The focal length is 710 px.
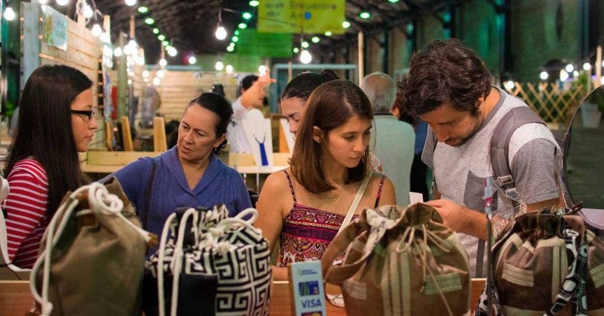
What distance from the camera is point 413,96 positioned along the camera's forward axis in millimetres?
2023

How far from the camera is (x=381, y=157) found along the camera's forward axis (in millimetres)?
3764

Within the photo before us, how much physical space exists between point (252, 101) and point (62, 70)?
433 cm

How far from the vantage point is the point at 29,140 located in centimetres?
209

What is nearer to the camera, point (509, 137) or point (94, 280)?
point (94, 280)

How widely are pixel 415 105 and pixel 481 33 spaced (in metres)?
14.5

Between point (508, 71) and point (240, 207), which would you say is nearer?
point (240, 207)

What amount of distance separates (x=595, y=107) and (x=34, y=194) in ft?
43.2

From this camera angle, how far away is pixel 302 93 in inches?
106

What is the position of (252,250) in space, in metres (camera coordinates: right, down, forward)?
(-0.08, 0.15, 1.19)

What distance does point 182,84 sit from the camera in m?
14.0

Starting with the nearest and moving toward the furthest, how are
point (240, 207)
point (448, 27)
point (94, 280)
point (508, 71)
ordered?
point (94, 280) → point (240, 207) → point (508, 71) → point (448, 27)

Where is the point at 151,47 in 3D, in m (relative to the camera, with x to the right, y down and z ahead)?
(-4.64, -3.41, 22.09)

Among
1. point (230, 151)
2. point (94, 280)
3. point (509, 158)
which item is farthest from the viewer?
point (230, 151)

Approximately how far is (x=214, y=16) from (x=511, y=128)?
20884mm

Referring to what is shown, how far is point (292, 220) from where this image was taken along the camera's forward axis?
2.12 m

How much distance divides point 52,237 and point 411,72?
1.26 m

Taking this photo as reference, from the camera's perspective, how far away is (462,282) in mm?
1229

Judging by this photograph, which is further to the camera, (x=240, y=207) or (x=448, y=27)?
(x=448, y=27)

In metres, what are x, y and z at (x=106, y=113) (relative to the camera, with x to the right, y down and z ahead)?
(-2.80, -0.64, 10.22)

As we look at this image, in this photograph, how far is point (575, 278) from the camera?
1.23m

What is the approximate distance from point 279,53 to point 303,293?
12.9 metres

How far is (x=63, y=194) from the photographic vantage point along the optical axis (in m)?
1.93
